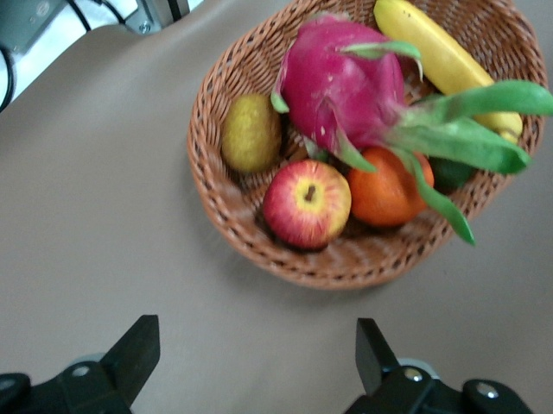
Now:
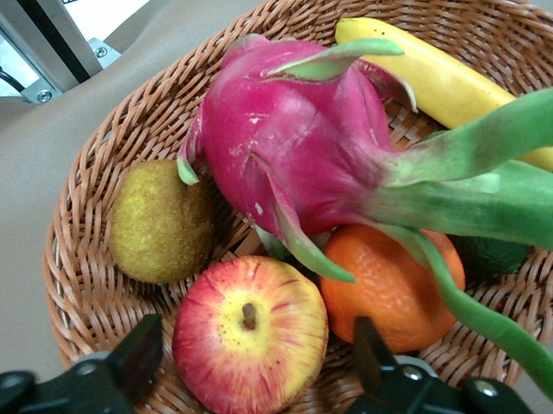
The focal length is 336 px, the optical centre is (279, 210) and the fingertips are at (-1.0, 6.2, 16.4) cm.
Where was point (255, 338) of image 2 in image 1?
[315, 204]
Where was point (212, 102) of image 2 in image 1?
[299, 60]
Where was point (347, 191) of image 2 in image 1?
[375, 127]
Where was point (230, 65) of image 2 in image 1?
[307, 34]
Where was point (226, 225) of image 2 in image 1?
[284, 142]
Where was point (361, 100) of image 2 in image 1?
[391, 72]
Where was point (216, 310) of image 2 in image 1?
[293, 187]
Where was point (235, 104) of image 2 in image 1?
[318, 66]
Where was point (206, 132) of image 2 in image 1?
[291, 79]
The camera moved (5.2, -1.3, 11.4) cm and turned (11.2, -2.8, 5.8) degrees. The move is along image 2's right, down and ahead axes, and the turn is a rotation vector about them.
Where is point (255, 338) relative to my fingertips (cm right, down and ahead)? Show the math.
In image 1: (315, 204)
Lens distortion: small
Corrected for the turn = (315, 204) rotated by (-11.2, 2.8, -5.8) degrees = (335, 266)
Parallax in x = 335 − 255 = 80 px
Pixels from centre = 335 − 279 = 56 px
Depth = (focal length × move right − pixels from centre × move ahead) / parallax = (336 × 5.2 − 56 × 11.4) / 80 = (1747.2 − 638.4) / 80 = 1108.8 / 80 = 13.9 cm
Right of the camera = (x − centre x) × depth / focal length = (255 − 279) × 13.9 / 336 = -1.0 cm
Down from the camera = (y − centre y) × depth / focal length = (338 − 210) × 13.9 / 336 = 5.3 cm
Offset = (right, down, depth) − fingertips = (-1.0, 5.3, 13.9) − (-1.0, 6.2, 16.4) = (0.0, -0.9, -2.5) cm
Would closing now pinch that exact spot? maybe
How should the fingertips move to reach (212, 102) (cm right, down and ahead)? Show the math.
In image 1: (299, 60)
Lens distortion: small
Corrected for the turn = (299, 60) rotated by (-11.2, 2.8, -5.8) degrees = (303, 131)
Parallax in x = 303 − 212 = 91 px
Pixels from centre = 303 − 279 = 24 px
Depth = (focal length × move right − pixels from centre × move ahead) / parallax = (336 × 5.2 − 24 × 11.4) / 91 = (1747.2 − 273.6) / 91 = 1473.6 / 91 = 16.2 cm
Right of the camera = (x − centre x) × depth / focal length = (212 − 279) × 16.2 / 336 = -3.2 cm
Down from the camera = (y − centre y) × depth / focal length = (102 − 210) × 16.2 / 336 = -5.2 cm
Offset = (right, down, depth) − fingertips = (-3.2, -5.2, 16.2) − (-1.0, 6.2, 16.4) = (-2.2, -11.4, -0.2) cm
Would closing now pinch that exact spot? no
